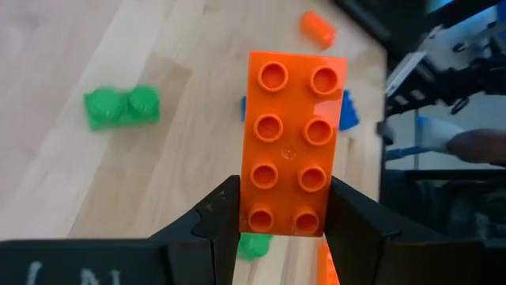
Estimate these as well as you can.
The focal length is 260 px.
What gripper opening do I need for the orange block?
Answer:
Around 0.032 meters, I'd say.
Tell me the actual length of the orange block.
Answer:
It measures roughly 0.065 meters.
What distance is the orange block from the camera at?
Answer:
Its depth is about 0.089 meters.
